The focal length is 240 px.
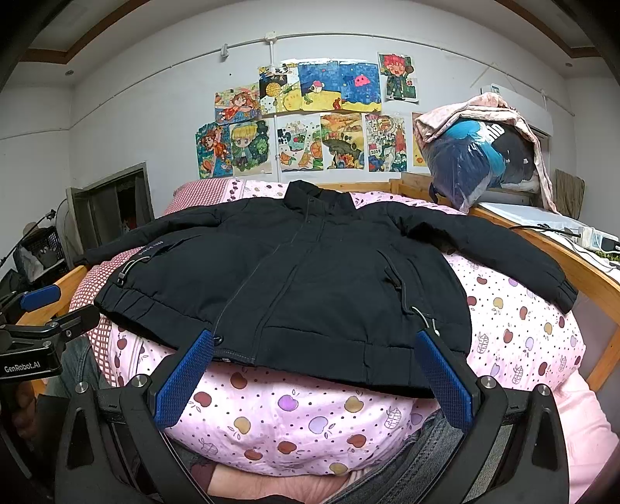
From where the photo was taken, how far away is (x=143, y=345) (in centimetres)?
20.9

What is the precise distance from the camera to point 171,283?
262 mm

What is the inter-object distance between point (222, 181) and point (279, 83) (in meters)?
0.895

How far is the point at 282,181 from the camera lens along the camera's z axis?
4.636 ft

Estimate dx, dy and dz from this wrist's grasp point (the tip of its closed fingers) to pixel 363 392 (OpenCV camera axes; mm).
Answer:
(45, 79, 58)

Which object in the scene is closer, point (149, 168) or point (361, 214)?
point (361, 214)

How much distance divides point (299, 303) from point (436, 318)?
0.141 metres

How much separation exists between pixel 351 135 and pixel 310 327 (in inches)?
54.55

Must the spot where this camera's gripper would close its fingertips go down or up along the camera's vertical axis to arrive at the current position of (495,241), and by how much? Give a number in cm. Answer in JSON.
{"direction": "up", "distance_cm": 6.8}

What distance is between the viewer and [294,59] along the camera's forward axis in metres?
1.091

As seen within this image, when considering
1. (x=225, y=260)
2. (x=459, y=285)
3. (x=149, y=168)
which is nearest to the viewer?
(x=459, y=285)

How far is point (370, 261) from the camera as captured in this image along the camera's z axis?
0.314 meters

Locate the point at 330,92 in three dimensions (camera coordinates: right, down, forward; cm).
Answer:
(11.2, -103.0, 118.7)

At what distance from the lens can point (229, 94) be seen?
1180mm

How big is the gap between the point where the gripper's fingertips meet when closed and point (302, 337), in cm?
8.0

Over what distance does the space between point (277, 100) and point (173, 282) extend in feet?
4.553

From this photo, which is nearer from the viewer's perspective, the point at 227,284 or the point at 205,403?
the point at 205,403

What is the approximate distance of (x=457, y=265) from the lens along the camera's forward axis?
1.021 feet

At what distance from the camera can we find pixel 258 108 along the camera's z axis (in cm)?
122.9

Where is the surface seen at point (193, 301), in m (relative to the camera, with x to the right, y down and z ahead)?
(-0.135, 0.045, 0.246)

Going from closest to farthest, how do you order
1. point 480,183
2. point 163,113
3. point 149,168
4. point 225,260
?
point 225,260
point 480,183
point 163,113
point 149,168

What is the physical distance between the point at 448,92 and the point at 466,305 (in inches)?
66.55

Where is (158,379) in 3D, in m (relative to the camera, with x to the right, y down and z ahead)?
(-0.054, 0.042, 0.064)

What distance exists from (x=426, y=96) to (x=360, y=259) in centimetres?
152.9

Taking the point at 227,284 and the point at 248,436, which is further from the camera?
the point at 227,284

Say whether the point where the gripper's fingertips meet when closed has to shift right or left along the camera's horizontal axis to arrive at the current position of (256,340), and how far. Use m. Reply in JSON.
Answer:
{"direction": "left", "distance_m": 0.050}

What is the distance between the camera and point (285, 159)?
136.1 cm
